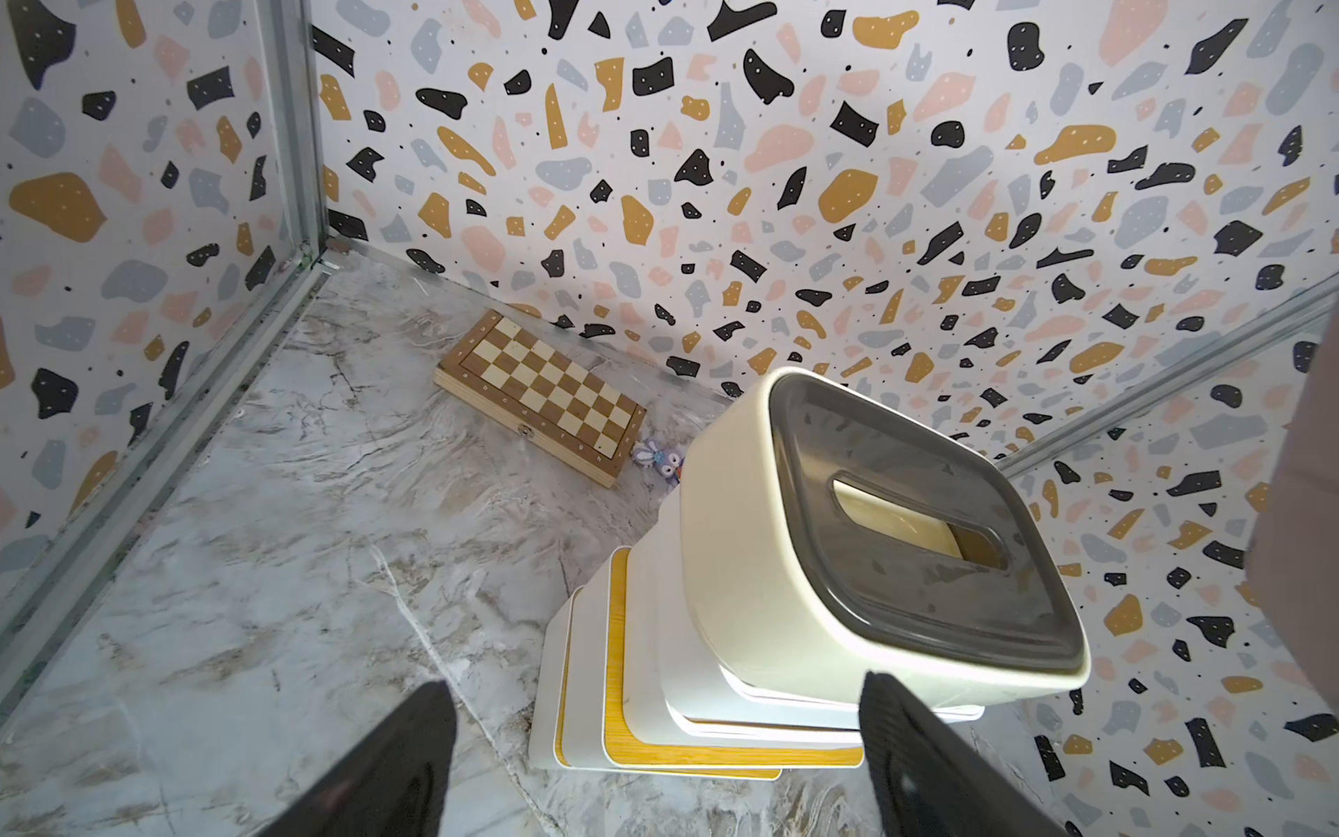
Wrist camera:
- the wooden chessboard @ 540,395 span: 23.5 centimetres
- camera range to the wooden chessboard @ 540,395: 57.3 centimetres
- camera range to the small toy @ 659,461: 62.1 centimetres
